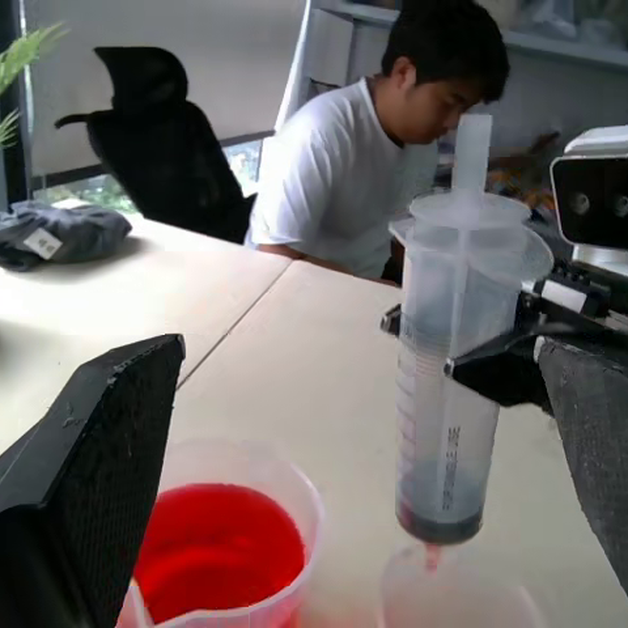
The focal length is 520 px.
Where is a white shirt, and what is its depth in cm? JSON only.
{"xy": [335, 177], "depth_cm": 97.1}
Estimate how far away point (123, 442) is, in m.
0.074
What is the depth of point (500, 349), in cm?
17.8
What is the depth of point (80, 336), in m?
0.494
